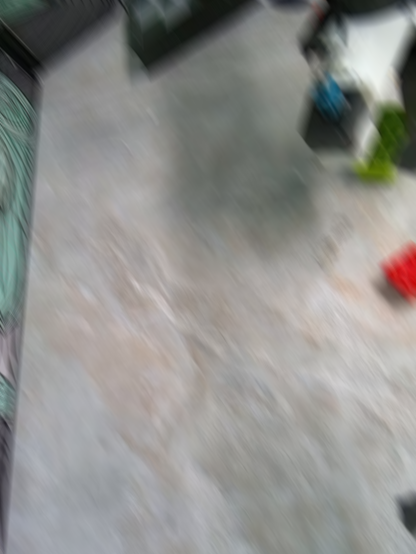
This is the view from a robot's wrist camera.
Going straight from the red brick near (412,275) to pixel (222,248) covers 19.1 cm.
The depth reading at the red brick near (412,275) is 26.7 cm.
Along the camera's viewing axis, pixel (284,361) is 30.7 cm out.
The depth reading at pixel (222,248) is 39.7 cm.
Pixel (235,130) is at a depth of 46.4 cm.
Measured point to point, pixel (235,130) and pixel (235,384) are 32.0 cm apart.
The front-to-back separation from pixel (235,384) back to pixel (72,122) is 35.8 cm.
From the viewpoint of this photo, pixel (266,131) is 43.8 cm away.
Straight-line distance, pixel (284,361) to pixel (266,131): 28.2 cm.
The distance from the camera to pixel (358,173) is 34.9 cm.
